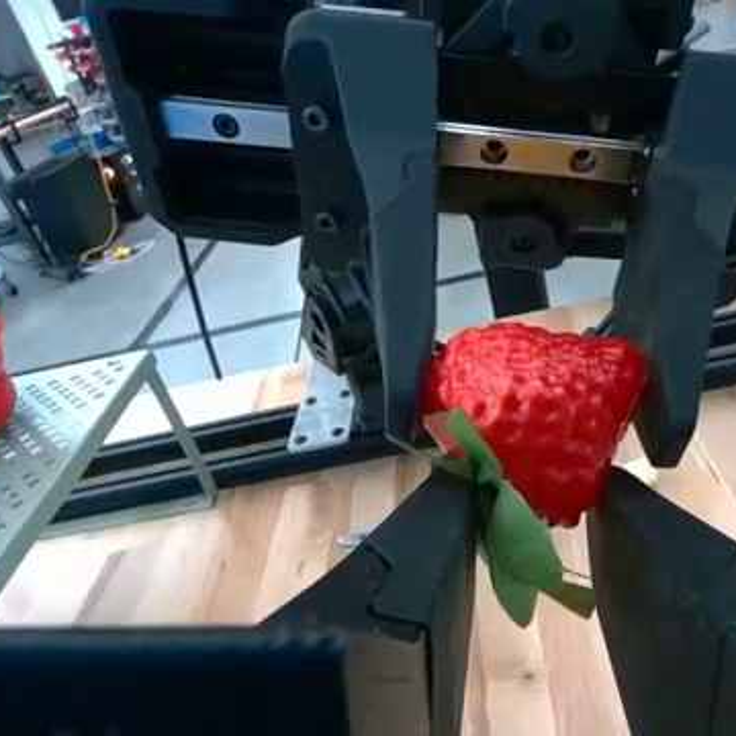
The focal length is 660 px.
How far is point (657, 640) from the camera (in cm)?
7.4
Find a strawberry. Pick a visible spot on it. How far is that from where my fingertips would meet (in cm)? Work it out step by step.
Where the fingertips would meet: at (531, 489), depth ≈ 11.0 cm
Strawberry: at (548, 387), depth ≈ 8.8 cm
Forward = object depth - fingertip depth = 8.8 - 11.0 = -2.2 cm
Right of the fingertips ≈ 0.0 cm
Down from the fingertips ≈ -1.7 cm
Distance = √(forward² + right² + down²) = √((-2.2)² + 0.0² + (-1.7)²) = 2.8 cm
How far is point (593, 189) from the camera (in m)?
0.155
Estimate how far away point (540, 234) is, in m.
0.162
